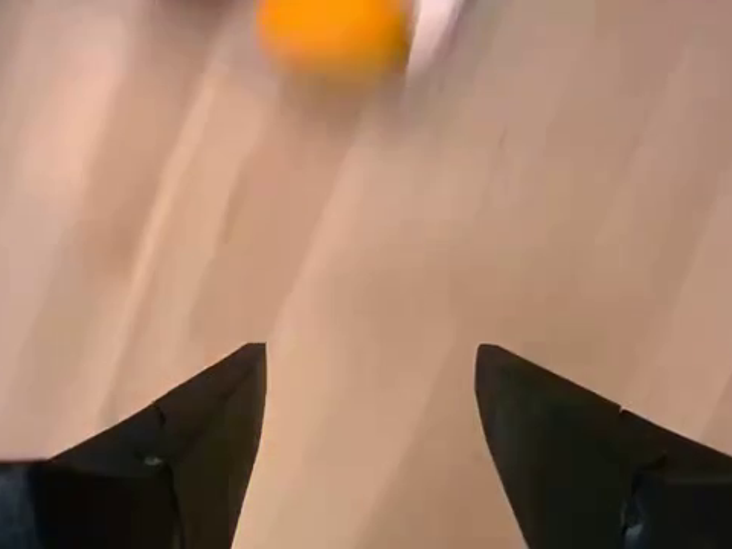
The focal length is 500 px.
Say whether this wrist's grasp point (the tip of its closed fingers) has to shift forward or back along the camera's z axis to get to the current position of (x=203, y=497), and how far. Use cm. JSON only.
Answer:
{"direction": "back", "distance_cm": 4.5}

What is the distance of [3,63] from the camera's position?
11.33 inches

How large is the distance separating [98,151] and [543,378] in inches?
11.50

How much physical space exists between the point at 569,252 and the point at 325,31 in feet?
0.563

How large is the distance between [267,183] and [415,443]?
17.1cm

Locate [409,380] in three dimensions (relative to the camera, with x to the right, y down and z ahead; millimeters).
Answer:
(24, 60, 282)

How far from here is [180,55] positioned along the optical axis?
0.935 feet

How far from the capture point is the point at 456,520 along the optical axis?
28.0cm

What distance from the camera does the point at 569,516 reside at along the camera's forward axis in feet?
0.246

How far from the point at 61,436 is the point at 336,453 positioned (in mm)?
171

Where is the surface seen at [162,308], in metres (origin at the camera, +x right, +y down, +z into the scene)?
(-0.122, 0.021, 0.287)

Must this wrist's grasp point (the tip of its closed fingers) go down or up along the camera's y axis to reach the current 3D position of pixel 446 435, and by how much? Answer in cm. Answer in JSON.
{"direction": "down", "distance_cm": 7.1}

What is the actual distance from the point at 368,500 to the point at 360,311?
109mm

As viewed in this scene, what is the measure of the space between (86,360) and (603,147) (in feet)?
1.062

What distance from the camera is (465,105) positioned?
0.280 meters

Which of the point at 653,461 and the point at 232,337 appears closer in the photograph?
the point at 653,461

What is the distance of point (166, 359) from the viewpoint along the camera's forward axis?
28.7cm

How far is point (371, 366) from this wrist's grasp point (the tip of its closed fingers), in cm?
17.6

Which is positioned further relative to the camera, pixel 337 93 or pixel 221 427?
pixel 337 93

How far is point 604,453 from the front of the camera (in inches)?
2.64

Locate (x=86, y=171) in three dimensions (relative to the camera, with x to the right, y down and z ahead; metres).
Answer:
(-0.170, -0.063, 0.288)

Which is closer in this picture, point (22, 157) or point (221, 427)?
point (221, 427)

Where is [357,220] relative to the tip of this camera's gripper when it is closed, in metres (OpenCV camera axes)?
(-0.008, -0.051, 0.173)

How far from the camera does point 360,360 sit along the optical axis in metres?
0.283

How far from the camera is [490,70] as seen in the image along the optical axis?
27.9 cm
